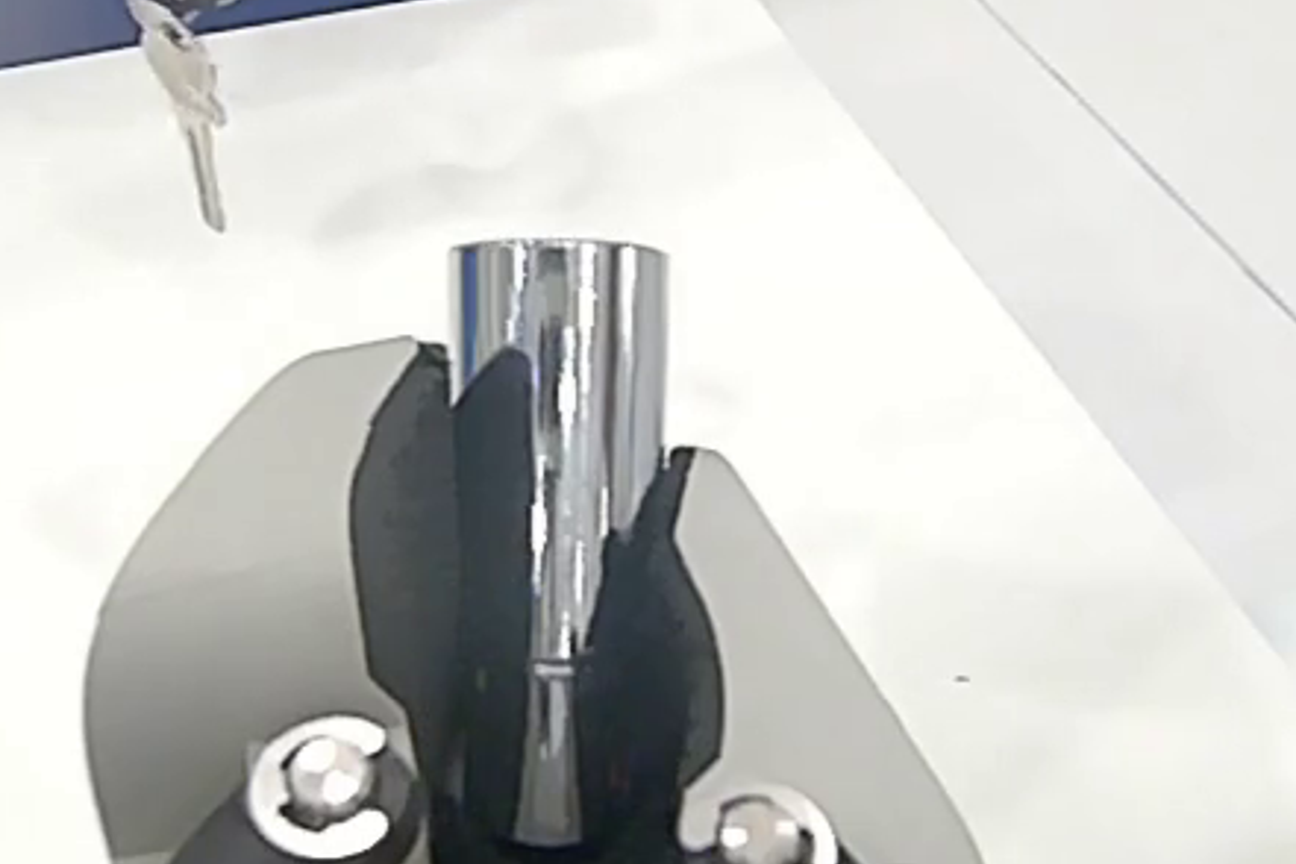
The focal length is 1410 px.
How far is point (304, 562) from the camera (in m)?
0.100
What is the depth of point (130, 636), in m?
0.097
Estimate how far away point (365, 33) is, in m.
0.640
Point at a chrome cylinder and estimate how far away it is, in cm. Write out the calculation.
Location: (556, 330)
Edges: (558, 242), (558, 844)
Apparent span = 844 - 242 = 602 px
True span ≈ 5.1 cm
Depth = focal length * true span / apparent span = 1410 * 5.1 / 602 = 11.9 cm
